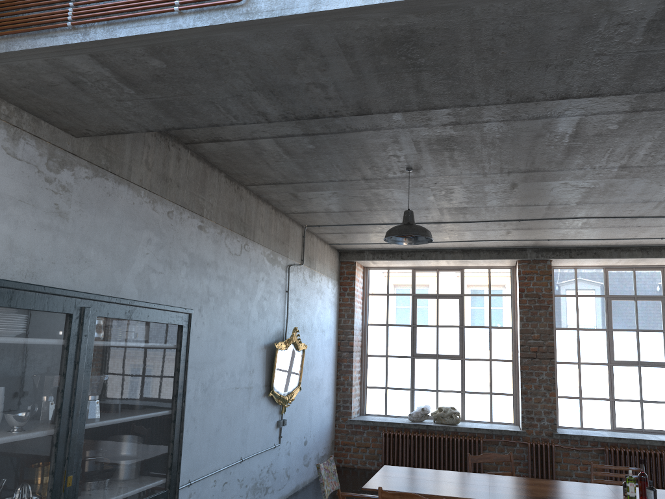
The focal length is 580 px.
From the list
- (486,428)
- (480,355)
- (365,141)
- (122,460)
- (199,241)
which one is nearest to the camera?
(122,460)

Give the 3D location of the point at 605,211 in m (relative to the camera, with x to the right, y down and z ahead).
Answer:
(3.49, -0.49, 7.36)

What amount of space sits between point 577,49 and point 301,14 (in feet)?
4.19

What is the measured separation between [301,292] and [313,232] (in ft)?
3.64

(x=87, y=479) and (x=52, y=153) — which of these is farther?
(x=52, y=153)

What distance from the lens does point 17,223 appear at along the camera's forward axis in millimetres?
3518

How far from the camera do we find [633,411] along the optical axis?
9.89 meters

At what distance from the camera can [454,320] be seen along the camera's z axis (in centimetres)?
1095

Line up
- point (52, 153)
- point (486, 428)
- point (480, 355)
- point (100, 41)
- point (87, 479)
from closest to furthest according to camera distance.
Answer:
point (100, 41)
point (87, 479)
point (52, 153)
point (486, 428)
point (480, 355)

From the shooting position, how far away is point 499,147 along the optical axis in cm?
523

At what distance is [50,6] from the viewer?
2792 mm

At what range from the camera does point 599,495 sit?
16.0ft

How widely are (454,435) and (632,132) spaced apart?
6559mm

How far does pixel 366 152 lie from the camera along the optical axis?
216 inches

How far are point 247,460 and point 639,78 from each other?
566 cm

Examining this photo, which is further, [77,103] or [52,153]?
[52,153]

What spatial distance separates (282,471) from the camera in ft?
25.7

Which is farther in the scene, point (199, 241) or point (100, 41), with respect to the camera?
point (199, 241)

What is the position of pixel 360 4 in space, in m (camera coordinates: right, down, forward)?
(0.11, -1.01, 2.38)

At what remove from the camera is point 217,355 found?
19.8ft

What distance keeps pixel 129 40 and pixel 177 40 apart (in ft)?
0.76

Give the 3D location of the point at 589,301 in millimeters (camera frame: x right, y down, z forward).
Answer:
(4640, 942, 10377)

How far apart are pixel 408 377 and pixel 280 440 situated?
154 inches
